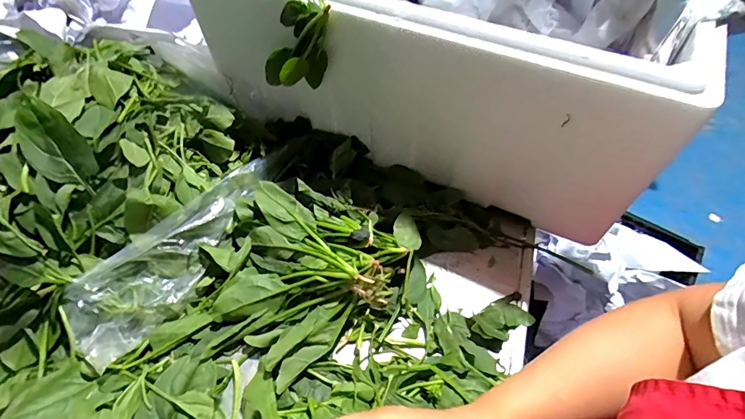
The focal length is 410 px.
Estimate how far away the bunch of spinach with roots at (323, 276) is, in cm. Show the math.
Opposite edges: (187, 322), (430, 321)
Actual span ≈ 28.8 cm
Span in the image = √((430 − 187)² + (322 − 321)²) = 243 px
Depth = focal length × actual span / span in the image = 410 × 28.8 / 243 = 48.6 cm
